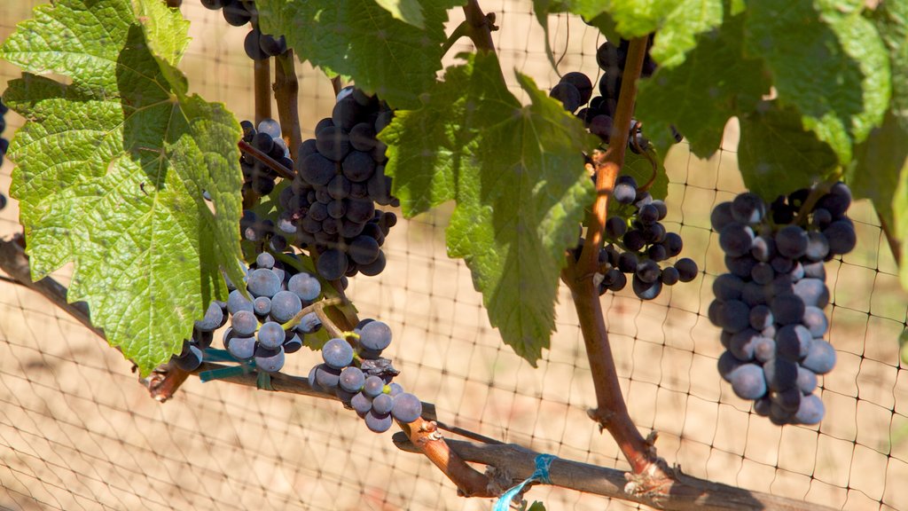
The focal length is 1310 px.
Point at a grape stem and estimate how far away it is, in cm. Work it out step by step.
Location: (591, 295)
Endpoints: (631, 41), (638, 474)
Size in the image = √((638 − 631)² + (474 − 41)²) = 433 px
Real size ≈ 20.1 cm
Distance from the camera = focal length × real size / size in the image = 1310 × 20.1 / 433 = 60.8 cm
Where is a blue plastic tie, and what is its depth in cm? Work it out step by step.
Location: (532, 478)
Endpoints: (492, 510), (556, 457)
Size in the image = √((556 − 492)² + (510 − 457)²) = 83 px
Real size ≈ 4.1 cm
Distance from the camera = focal length × real size / size in the image = 1310 × 4.1 / 83 = 64.7 cm
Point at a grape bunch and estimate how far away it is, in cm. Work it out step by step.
Location: (779, 297)
Endpoints: (770, 419), (788, 195)
Size in the image = √((788 − 770)² + (419 − 195)²) = 225 px
Real size ≈ 9.0 cm
Distance from the camera = focal length × real size / size in the image = 1310 × 9.0 / 225 = 52.4 cm
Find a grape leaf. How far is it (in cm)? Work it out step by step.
Location: (497, 188)
Endpoints: (459, 66), (546, 347)
Size in the image = √((546 − 459)² + (347 − 66)²) = 294 px
Real size ≈ 12.9 cm
Distance from the camera = focal length × real size / size in the image = 1310 × 12.9 / 294 = 57.5 cm
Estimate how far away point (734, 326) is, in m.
0.527
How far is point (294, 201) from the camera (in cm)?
64.1
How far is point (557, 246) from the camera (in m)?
0.539
